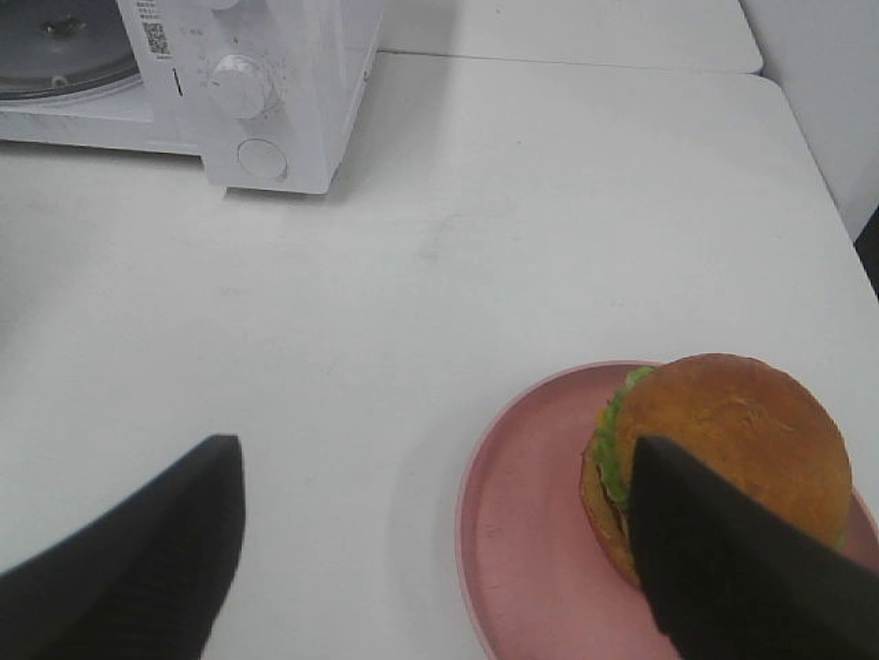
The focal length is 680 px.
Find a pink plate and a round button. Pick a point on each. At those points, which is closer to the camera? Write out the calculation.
Pink plate: at (544, 594), depth ≈ 33.0 cm
Round button: at (261, 158), depth ≈ 50.3 cm
Compare the depths: 33.0 < 50.3
Closer: pink plate
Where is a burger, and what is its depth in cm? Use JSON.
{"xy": [731, 409], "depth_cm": 25.6}
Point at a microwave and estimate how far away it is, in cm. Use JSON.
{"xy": [249, 85], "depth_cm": 43.9}
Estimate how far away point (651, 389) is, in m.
0.276
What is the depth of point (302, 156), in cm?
49.8
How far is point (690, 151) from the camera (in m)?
0.584
